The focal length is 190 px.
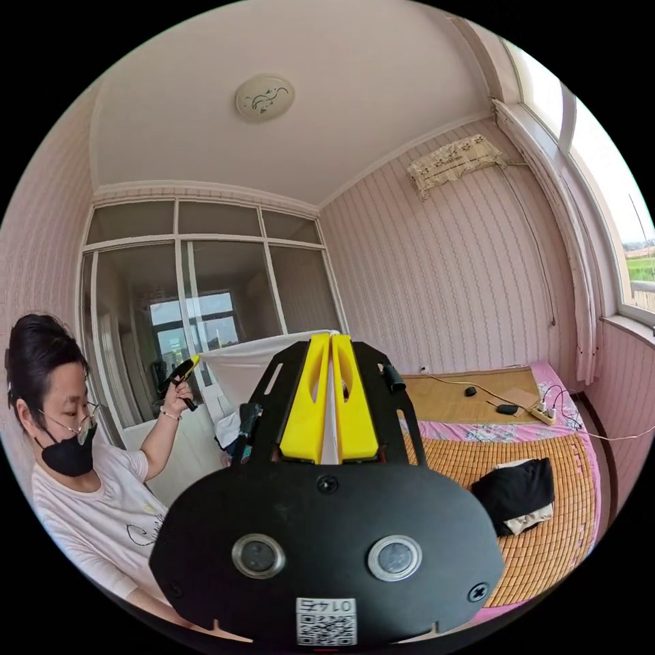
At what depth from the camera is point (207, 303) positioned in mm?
1639

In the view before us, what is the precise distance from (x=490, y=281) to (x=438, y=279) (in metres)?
0.56

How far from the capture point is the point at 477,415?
1053mm

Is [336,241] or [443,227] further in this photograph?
[336,241]

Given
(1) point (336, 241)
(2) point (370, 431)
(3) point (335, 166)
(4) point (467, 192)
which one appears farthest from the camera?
(1) point (336, 241)

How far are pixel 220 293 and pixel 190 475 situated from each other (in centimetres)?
196.1

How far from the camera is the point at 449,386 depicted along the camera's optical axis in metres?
1.57

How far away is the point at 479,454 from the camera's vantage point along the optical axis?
0.74m

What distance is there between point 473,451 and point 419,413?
604mm

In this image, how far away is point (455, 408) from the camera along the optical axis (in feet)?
4.09

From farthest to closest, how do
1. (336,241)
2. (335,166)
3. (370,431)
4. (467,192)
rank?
(336,241), (335,166), (467,192), (370,431)

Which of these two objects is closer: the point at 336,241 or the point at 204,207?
the point at 204,207

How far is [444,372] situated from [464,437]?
116.7cm

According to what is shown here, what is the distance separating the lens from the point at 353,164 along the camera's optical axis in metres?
1.81

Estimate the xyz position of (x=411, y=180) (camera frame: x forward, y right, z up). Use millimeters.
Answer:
(1673, 965, 1766)

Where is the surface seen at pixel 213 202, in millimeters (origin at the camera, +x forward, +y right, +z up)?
(1617, -1284, 1461)

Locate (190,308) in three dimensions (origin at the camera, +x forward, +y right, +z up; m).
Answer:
(1.496, -1.277, 0.225)

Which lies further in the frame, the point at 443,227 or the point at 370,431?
the point at 443,227

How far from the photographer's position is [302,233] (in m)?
2.57

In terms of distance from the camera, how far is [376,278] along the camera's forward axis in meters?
2.35

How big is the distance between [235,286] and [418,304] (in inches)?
81.24

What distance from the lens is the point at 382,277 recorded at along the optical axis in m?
2.29

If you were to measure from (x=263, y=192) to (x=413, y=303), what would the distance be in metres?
2.39
